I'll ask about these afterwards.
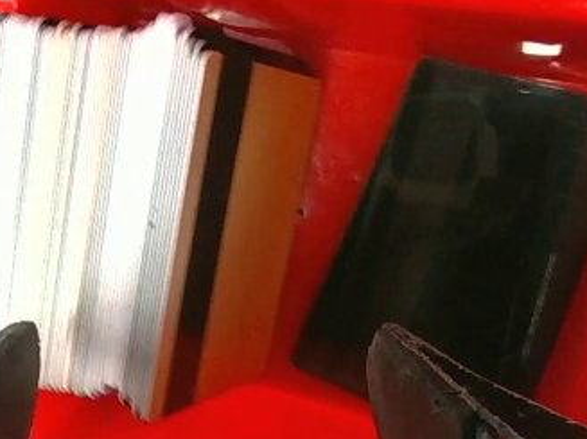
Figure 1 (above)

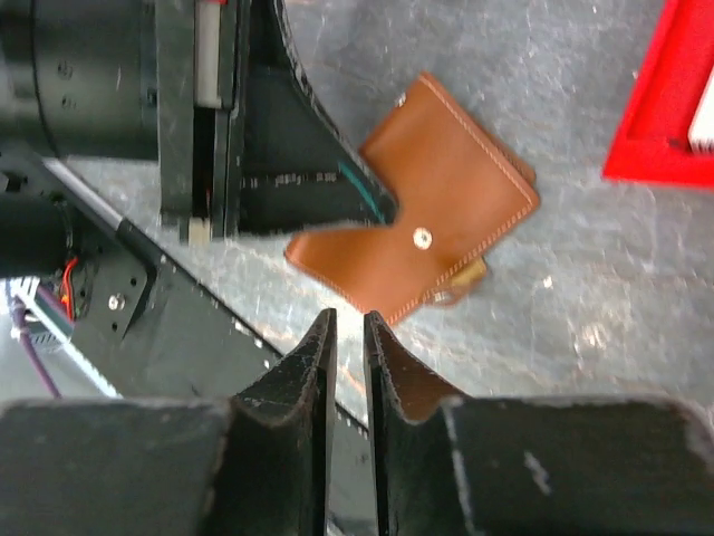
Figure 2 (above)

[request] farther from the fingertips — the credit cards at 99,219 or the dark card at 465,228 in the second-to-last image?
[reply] the dark card
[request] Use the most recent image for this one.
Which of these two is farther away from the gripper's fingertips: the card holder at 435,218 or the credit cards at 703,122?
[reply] the credit cards
